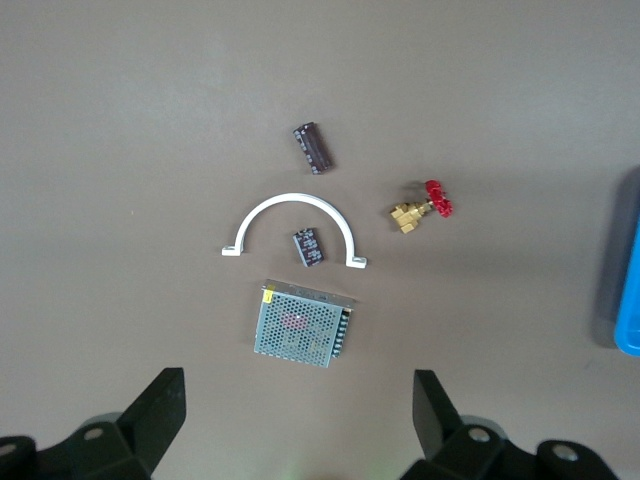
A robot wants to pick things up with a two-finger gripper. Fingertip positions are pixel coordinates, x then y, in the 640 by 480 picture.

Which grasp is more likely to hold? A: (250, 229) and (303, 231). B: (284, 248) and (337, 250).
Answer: B

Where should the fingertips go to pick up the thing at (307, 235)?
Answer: [[293, 251], [325, 239]]

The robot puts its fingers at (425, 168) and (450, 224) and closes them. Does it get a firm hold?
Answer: Yes

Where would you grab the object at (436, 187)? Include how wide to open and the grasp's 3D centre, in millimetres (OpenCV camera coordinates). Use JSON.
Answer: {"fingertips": [[421, 204], [450, 190]], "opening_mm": 41, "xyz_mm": [147, -61, 506]}

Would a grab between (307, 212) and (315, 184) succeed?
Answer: Yes

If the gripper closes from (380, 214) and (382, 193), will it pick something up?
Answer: No

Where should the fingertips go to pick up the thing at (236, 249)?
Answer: [[298, 206], [300, 185]]

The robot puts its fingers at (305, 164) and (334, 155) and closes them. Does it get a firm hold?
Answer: Yes

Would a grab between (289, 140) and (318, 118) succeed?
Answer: Yes

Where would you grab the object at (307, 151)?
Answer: [[298, 155], [330, 140]]

